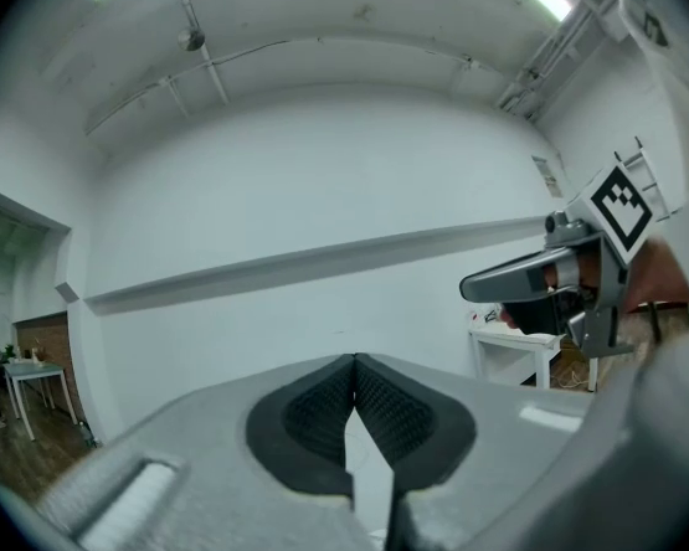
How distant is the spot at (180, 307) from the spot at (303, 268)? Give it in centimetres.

95.4 cm.

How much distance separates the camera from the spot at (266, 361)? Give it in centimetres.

107.1 cm.

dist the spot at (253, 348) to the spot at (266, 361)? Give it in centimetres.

11.5 cm.

